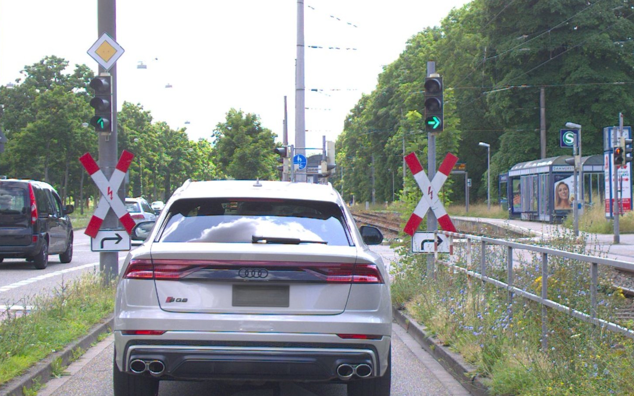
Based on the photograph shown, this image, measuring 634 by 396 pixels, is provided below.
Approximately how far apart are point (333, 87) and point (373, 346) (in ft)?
157

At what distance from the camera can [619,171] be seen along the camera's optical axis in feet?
179

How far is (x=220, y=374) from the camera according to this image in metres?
9.79

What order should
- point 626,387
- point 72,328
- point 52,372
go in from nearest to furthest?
1. point 626,387
2. point 52,372
3. point 72,328

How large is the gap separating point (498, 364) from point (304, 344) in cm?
267

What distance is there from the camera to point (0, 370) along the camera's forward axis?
11438 mm

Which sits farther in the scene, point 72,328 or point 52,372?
point 72,328

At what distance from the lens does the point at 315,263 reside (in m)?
9.98

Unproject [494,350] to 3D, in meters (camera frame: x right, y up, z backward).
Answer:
(1.56, -1.33, -13.17)

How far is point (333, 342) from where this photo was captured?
9.87 meters

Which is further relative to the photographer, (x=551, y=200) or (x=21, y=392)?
(x=551, y=200)

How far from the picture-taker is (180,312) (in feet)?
32.6

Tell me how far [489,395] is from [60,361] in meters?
3.77

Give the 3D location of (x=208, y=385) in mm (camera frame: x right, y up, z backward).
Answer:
(-771, -1320, -10620)

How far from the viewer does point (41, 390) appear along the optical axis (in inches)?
451

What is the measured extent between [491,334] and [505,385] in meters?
1.09

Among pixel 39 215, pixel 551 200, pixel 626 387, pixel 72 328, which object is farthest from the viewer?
pixel 551 200

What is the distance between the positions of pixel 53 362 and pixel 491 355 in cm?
369

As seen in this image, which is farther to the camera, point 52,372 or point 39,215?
point 39,215

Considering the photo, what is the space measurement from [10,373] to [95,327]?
4168 millimetres

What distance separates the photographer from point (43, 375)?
11.9m

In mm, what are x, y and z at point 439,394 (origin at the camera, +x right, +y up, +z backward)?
(988, -1568, -12041)

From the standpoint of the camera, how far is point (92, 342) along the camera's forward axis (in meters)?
14.7
